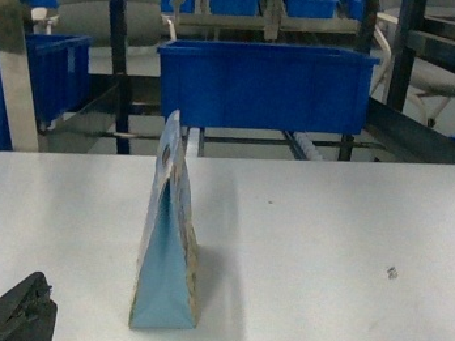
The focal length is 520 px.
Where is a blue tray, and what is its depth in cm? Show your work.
Pixel: (221, 84)
Edge pixels: (161, 81), (367, 91)
Apparent size = sqrt((367 - 161)^2 + (91 - 81)^2) = 206 px
True size: about 42.5 cm
Depth = focal length * true size / apparent size = 520 * 42.5 / 206 = 107.3 cm
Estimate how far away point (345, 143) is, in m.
1.173
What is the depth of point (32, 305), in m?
0.088
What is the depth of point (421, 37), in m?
1.154
